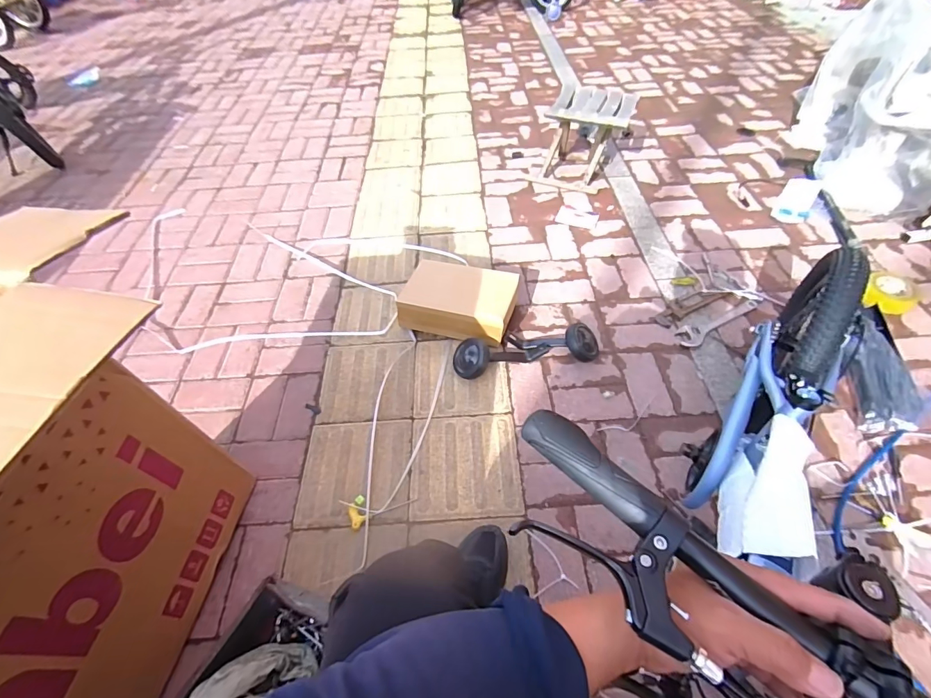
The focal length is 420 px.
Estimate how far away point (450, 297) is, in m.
1.139
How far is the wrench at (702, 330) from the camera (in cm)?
117.9
